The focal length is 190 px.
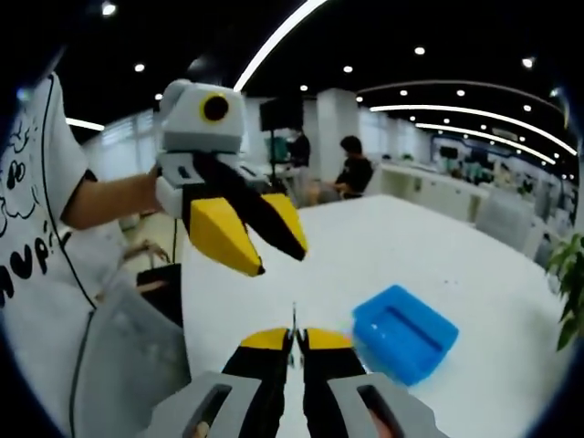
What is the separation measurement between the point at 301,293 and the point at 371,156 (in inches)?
196.43

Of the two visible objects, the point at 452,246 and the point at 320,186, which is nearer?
the point at 452,246

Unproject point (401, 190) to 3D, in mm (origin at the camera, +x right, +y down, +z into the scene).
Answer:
(1938, -767, 3091)

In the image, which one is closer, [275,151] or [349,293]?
[349,293]

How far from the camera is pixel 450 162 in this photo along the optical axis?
327.4cm

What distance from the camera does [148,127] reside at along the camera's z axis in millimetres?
2841

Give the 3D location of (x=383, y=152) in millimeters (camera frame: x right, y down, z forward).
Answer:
(2469, -2206, 4642)

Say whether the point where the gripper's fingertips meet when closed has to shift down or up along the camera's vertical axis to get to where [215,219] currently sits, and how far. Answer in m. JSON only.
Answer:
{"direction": "up", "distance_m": 0.068}

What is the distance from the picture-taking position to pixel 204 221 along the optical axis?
93 mm

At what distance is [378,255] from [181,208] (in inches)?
21.20

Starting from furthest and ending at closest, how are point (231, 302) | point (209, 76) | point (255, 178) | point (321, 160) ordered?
1. point (321, 160)
2. point (209, 76)
3. point (231, 302)
4. point (255, 178)

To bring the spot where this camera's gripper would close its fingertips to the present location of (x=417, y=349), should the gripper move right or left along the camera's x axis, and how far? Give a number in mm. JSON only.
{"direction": "right", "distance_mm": 212}

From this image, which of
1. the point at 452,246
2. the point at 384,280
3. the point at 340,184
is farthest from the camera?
the point at 340,184

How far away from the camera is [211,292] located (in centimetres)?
41.8

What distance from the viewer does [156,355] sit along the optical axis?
0.218 m

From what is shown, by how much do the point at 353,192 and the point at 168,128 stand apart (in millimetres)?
1971

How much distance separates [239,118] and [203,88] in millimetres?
45

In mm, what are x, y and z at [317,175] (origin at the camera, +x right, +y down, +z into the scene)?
(520, -1314, 4336)

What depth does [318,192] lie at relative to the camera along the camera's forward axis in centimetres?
207.1

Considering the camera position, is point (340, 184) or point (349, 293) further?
point (340, 184)

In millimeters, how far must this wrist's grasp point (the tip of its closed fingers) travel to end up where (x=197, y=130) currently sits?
167

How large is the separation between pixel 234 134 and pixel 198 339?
13.65 inches

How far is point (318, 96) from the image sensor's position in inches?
128.60

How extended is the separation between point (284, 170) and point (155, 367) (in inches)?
88.78

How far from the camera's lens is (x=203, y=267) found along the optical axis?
0.508m

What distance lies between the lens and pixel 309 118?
3.934 meters

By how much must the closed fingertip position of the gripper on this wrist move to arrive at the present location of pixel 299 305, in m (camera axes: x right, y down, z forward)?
(0.007, 0.089, 0.254)
